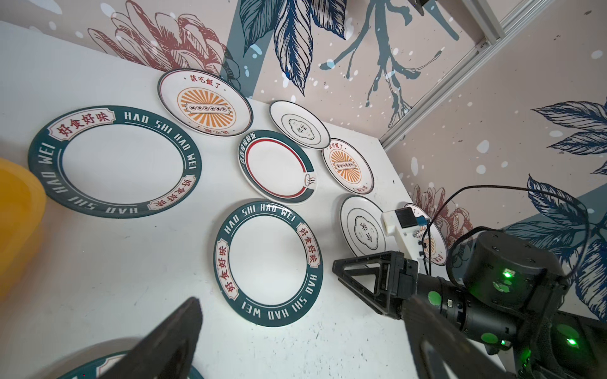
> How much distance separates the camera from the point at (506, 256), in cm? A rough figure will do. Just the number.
21
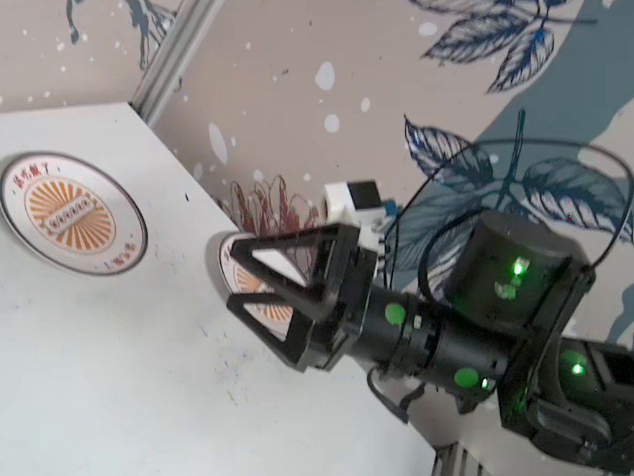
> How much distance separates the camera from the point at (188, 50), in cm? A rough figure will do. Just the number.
79
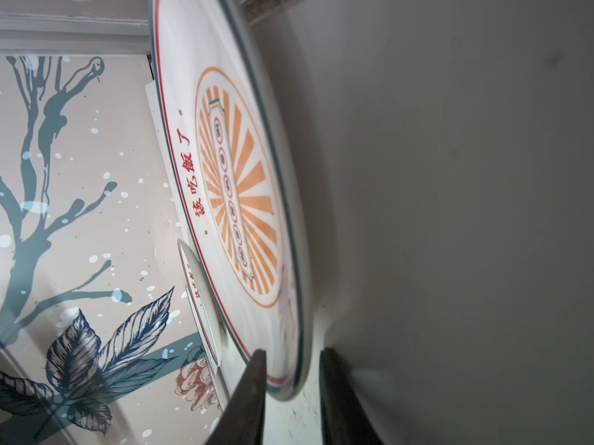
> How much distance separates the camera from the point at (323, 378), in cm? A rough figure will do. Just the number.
8
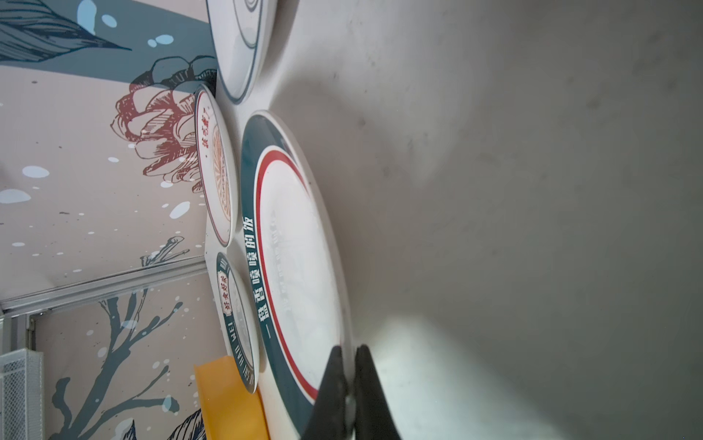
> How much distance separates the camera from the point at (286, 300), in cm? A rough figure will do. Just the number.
18
